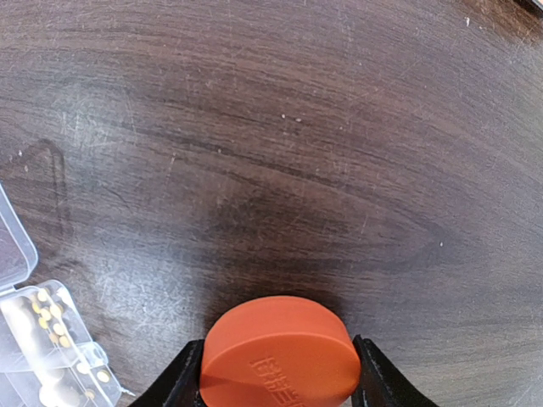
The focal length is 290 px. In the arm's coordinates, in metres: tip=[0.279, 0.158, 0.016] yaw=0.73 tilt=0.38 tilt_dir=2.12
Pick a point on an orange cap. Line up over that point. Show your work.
Orange cap: pixel (277, 351)
Spot straight below the gripper: (280, 355)
Offset right in the image ≈ -0.002 m
Offset up in the image ≈ 0.015 m
Image right, in the arm's axes = (cos(yaw), sin(yaw)) = (cos(0.73), sin(0.73)) = (0.745, 0.667)
Image up, in the arm's axes = (-sin(yaw), cos(yaw)) = (-0.667, 0.745)
Move = offset right × image right + offset up × image up = -0.002 × (0.745, 0.667) + 0.015 × (-0.667, 0.745) = (-0.011, 0.010) m
New position = tip + move = (0.279, 0.158) + (-0.011, 0.010) = (0.268, 0.168) m
Distance to move = √((-0.011)² + 0.010²) = 0.015 m
Lined up already (within 0.02 m)? 0.015 < 0.02, so yes
